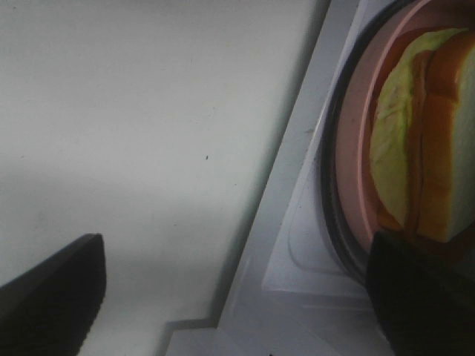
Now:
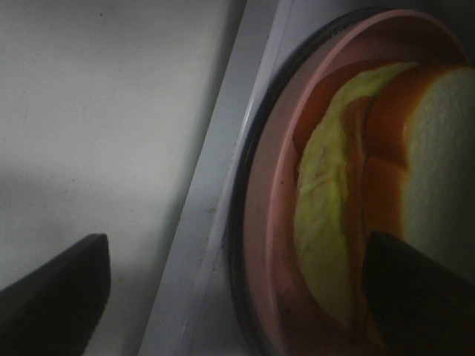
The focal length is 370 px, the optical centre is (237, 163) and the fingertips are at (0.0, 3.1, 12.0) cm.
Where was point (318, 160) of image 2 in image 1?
[392, 95]
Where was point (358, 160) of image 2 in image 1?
[421, 96]
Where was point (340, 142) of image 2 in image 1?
[408, 82]
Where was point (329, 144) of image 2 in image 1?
[400, 84]
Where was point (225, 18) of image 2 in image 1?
out of view
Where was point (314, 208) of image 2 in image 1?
[386, 131]
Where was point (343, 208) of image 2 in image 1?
[407, 132]
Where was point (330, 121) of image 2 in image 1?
[402, 67]
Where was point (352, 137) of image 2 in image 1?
[417, 79]
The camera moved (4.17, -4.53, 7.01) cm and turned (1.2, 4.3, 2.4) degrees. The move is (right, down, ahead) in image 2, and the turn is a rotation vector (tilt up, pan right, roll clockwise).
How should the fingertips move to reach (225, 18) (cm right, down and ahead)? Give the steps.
Same point in image 1: out of view, so can't triangulate
Depth by eye: about 22.2 cm
Right of the camera = (x - centre x) * depth / focal length = (225 - 237) * 22.2 / 370 = -0.7 cm
Down from the camera = (y - centre y) * depth / focal length = (18 - 163) * 22.2 / 370 = -8.7 cm
Offset = (right, down, depth) - fingertips = (-0.7, -8.7, 22.2) - (0.0, 3.1, 12.0) = (-0.7, -11.8, 10.2) cm
Would closing now pinch that exact spot? no
